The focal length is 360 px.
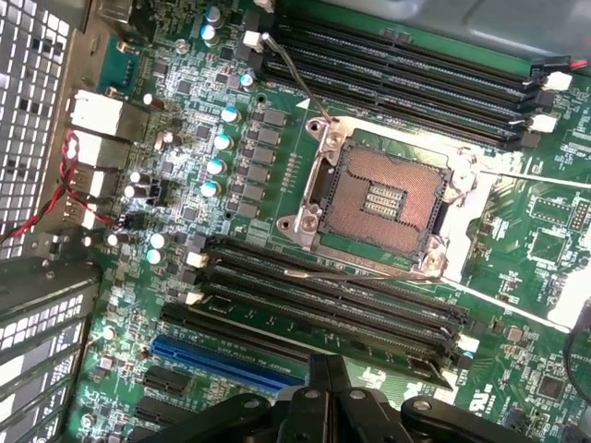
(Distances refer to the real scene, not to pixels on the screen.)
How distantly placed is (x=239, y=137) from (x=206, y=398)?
15.6cm

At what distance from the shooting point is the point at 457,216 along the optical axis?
191 millimetres

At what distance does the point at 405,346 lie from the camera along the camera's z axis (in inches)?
8.06

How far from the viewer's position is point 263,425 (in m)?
0.10

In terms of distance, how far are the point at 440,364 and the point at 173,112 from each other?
0.20m

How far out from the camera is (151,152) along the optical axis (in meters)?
0.21

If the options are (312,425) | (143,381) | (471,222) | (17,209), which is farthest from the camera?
(143,381)

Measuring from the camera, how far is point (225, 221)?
0.678 ft

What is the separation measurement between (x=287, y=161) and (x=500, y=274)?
0.13 metres

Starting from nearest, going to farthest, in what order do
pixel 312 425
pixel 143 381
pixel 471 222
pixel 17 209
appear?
pixel 312 425
pixel 17 209
pixel 471 222
pixel 143 381

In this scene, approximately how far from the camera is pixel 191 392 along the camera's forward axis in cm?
21.8

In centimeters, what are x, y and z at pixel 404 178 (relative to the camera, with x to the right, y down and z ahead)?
(5.9, -2.6, 19.6)

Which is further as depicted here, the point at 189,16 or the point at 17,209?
the point at 189,16

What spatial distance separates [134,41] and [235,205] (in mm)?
107

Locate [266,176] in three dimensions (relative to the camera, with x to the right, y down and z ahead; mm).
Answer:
(-15, -27, 197)

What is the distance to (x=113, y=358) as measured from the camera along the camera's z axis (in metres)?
0.22

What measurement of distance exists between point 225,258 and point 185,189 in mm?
46

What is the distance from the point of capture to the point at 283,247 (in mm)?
206

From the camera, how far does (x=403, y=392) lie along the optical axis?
20.9cm

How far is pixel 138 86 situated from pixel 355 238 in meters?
0.15

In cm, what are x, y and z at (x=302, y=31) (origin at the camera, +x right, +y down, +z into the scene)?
(0.4, -10.3, 19.1)

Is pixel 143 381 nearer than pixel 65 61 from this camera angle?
No
